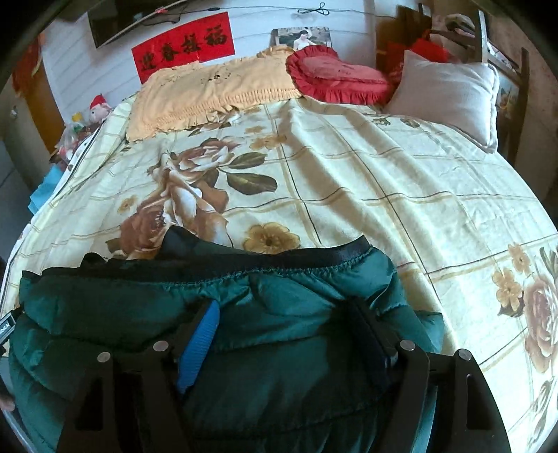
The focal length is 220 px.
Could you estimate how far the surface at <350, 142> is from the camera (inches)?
11.2
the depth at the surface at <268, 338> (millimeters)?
115
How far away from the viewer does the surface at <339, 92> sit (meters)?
0.514
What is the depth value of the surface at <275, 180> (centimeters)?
24.8
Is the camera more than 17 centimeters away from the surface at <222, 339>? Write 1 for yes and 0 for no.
0
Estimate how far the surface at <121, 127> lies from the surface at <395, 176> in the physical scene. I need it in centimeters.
93.1
